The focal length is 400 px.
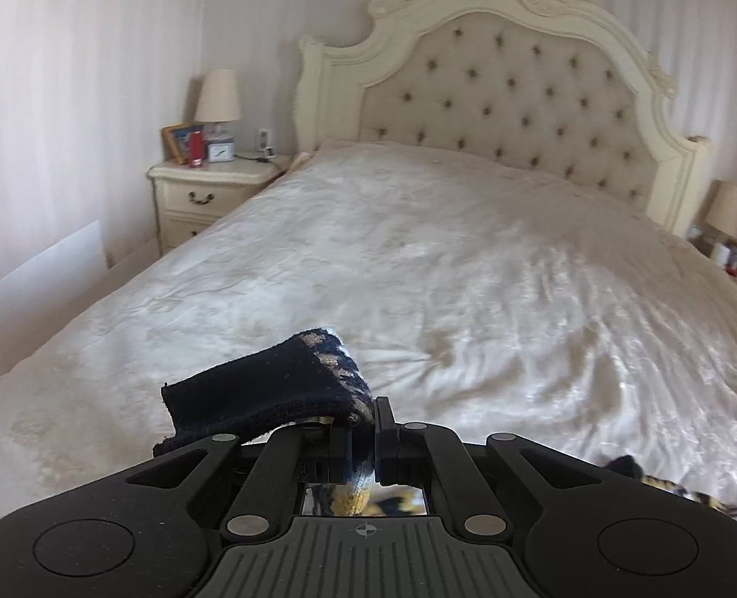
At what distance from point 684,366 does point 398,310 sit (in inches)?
23.31

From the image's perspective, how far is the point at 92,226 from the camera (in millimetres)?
1203

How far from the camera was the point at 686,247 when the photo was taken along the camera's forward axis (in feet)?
4.02

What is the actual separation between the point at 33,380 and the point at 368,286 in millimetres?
537

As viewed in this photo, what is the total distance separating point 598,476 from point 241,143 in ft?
6.32

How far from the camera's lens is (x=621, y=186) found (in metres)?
1.42

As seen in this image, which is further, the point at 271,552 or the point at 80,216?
the point at 80,216

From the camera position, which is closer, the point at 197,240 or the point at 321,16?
the point at 197,240

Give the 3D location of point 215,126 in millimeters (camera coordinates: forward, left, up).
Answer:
(1596, 684, 783)

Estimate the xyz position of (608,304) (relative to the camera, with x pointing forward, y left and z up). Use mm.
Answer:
(793, -542, -8)

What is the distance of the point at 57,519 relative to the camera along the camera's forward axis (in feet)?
0.16

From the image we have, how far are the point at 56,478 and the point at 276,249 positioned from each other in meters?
0.55

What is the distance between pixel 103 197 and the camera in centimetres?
123.7

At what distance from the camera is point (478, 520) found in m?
0.06

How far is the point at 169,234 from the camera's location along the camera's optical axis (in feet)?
5.28

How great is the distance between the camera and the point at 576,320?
0.71m

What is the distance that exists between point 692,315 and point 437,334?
2.532ft

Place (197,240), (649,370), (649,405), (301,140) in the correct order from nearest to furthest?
(649,405)
(649,370)
(197,240)
(301,140)

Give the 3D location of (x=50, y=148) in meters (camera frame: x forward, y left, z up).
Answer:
(0.917, 1.012, 0.497)

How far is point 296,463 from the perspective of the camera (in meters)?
0.09

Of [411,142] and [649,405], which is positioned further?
[411,142]

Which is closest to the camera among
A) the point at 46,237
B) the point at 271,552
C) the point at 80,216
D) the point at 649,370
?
the point at 271,552

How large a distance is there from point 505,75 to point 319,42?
2.477 feet
